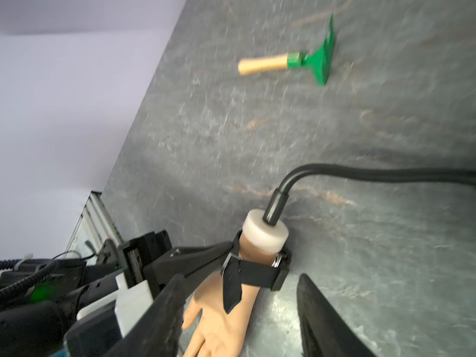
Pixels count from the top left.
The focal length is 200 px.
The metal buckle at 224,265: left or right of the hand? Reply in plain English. Left, no doubt.
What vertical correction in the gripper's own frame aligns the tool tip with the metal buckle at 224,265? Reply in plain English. Move the gripper 0.069 metres down.
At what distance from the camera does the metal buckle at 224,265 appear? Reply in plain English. Approximately 0.189 metres.
